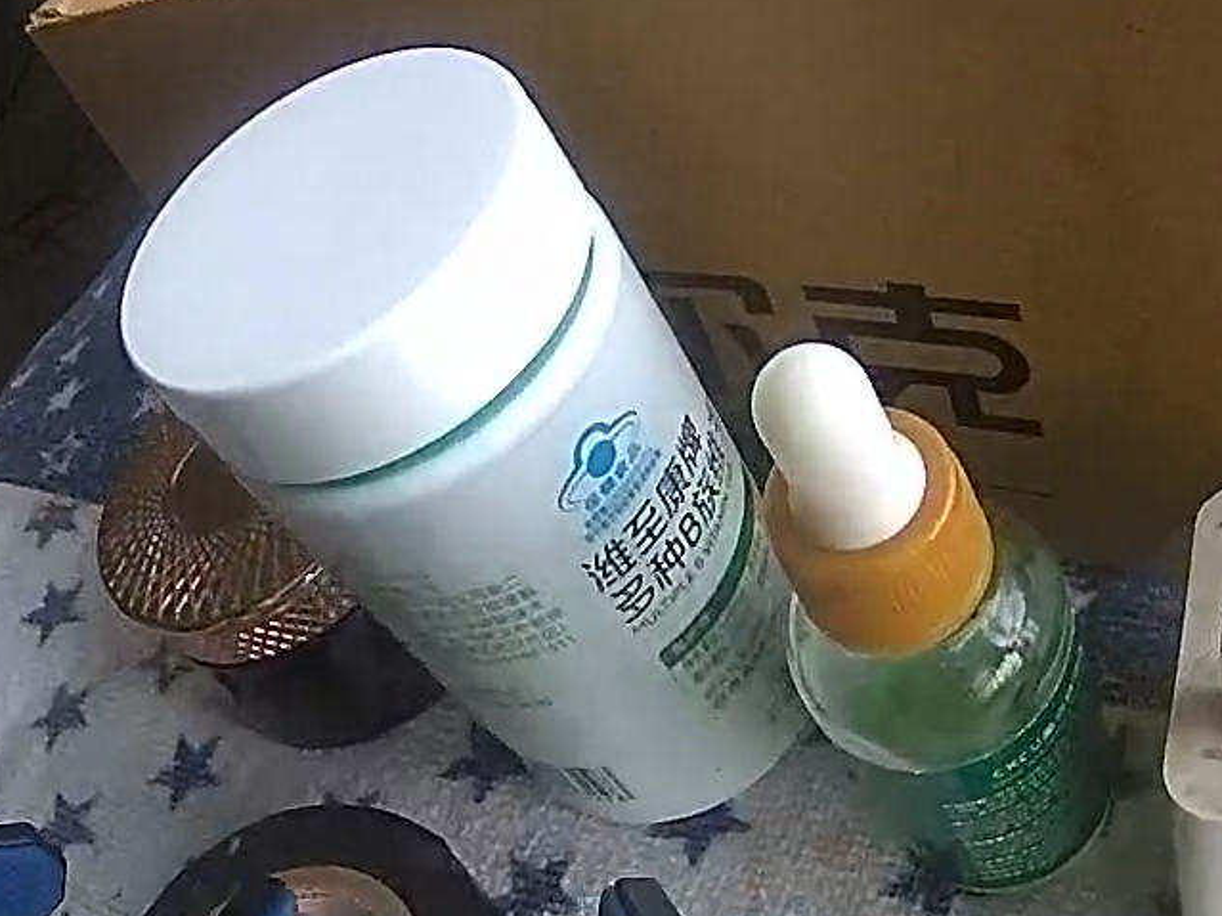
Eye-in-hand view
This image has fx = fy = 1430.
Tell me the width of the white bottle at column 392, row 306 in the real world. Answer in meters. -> My estimate is 0.045 meters.
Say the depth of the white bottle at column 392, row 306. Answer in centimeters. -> Close to 13.0 centimeters.
